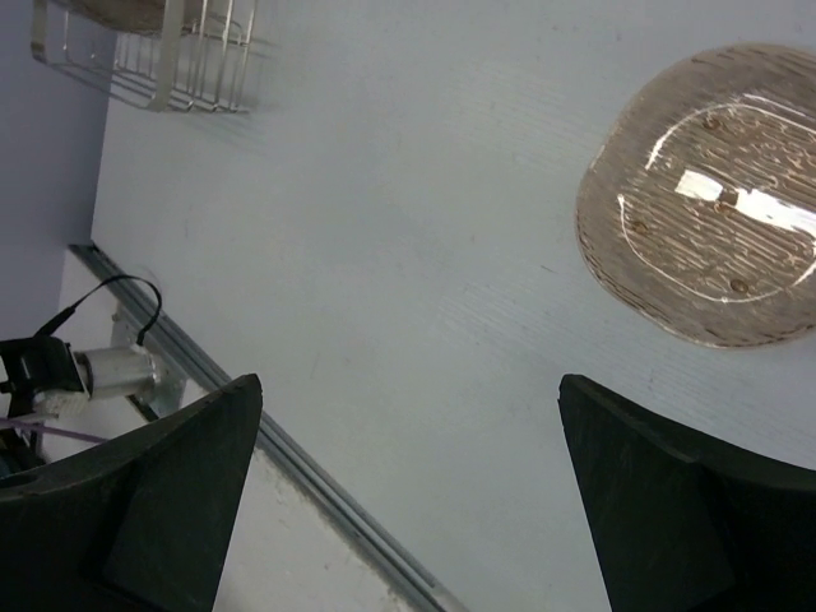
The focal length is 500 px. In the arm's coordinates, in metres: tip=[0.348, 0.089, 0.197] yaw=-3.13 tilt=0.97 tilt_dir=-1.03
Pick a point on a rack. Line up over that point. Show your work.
Rack: at (166, 58)
Where the gripper would land: (608, 330)
Offset right in the image ≈ -0.323 m
Offset up in the image ≈ 0.222 m
Image right, in the arm's axes = (cos(yaw), sin(yaw)) = (cos(-3.13), sin(-3.13)) = (-1.000, -0.012)
Image up, in the arm's axes = (-sin(yaw), cos(yaw)) = (0.012, -1.000)
Move = offset right · image right + offset up · image up = -0.323 · (-1.000, -0.012) + 0.222 · (0.012, -1.000) = (0.326, -0.218) m
New position = tip + move = (0.348, 0.089) + (0.326, -0.218) = (0.674, -0.129) m
Length of the move = √(0.326² + (-0.218)²) = 0.392 m
Lined up before the move (within 0.02 m)? 0.392 ≥ 0.02, so no
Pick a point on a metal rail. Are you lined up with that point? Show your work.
Metal rail: at (314, 481)
Where the gripper would land: (608, 330)
Offset right in the image ≈ -0.282 m
Offset up in the image ≈ -0.163 m
Image right, in the arm's axes = (cos(yaw), sin(yaw)) = (cos(-3.13), sin(-3.13)) = (-1.000, -0.012)
Image up, in the arm's axes = (-sin(yaw), cos(yaw)) = (0.012, -1.000)
Move = offset right · image right + offset up · image up = -0.282 · (-1.000, -0.012) + (-0.163) · (0.012, -1.000) = (0.280, 0.166) m
New position = tip + move = (0.348, 0.089) + (0.280, 0.166) = (0.628, 0.255) m
Length of the move = √(0.280² + 0.166²) = 0.326 m
Lined up (within 0.02 m)? 0.326 ≥ 0.02, so no
